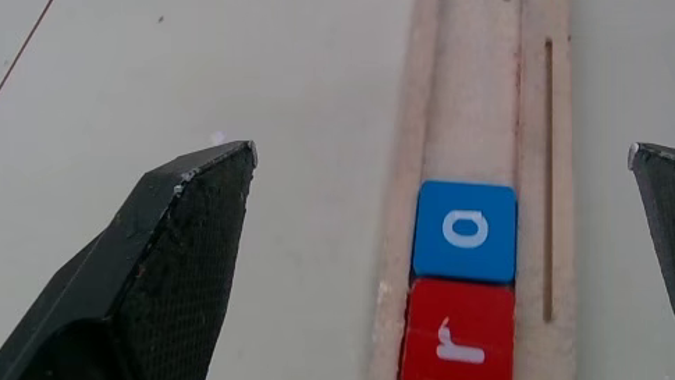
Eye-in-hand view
If the image were displayed upside down on a monitor, which of the red tile at pixel x=457, y=359 or the blue block at pixel x=466, y=223 would a viewer see further up the screen? the red tile
Reading the image line by line, starting at the top like a page of text, which of the blue block at pixel x=466, y=223 or the red tile at pixel x=457, y=359 comes earlier? the blue block
